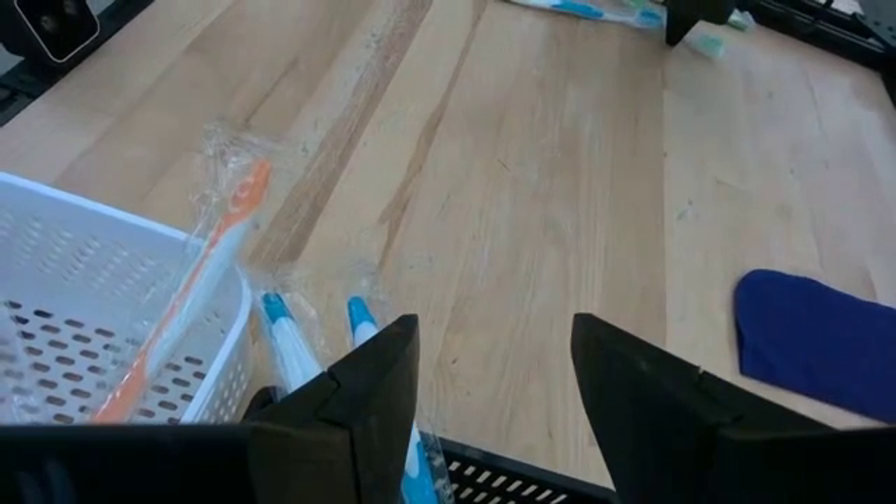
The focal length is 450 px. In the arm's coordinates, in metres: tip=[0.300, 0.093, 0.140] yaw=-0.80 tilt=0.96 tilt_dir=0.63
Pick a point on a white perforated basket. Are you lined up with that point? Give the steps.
White perforated basket: at (69, 315)
Spot straight below the gripper: (414, 445)
Offset right in the image ≈ -0.170 m
Offset up in the image ≈ 0.047 m
Image right, in the arm's axes = (cos(yaw), sin(yaw)) = (cos(-0.80), sin(-0.80)) = (0.697, -0.717)
Image up, in the arm's axes = (-sin(yaw), cos(yaw)) = (0.717, 0.697)
Move = offset right × image right + offset up × image up = -0.170 × (0.697, -0.717) + 0.047 × (0.717, 0.697) = (-0.085, 0.155) m
Goal = tip + move = (0.300, 0.093) + (-0.085, 0.155) = (0.215, 0.248) m
Length of the move = √((-0.085)² + 0.155²) = 0.177 m
Lined up (within 0.02 m)? 0.177 ≥ 0.02, so no
